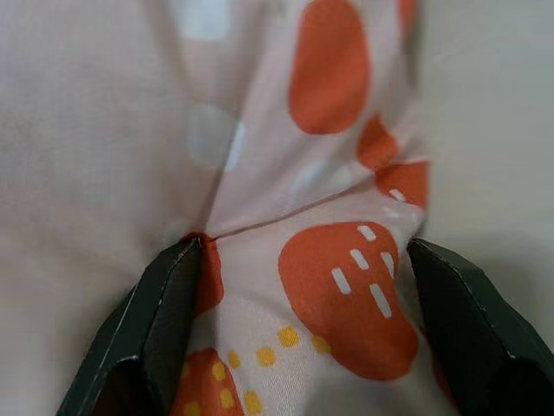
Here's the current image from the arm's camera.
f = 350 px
In the real scene, point (116, 258) and point (301, 22) are separated by 73 mm, point to point.
Measured from the camera, point (104, 183) is 80 mm away.
In this image, the depth of point (438, 299) is roughly 88 mm.
Looking through the camera, point (116, 258) is about 86 mm away.
Relative to the camera, point (260, 18) sits at a depth of 83 mm.
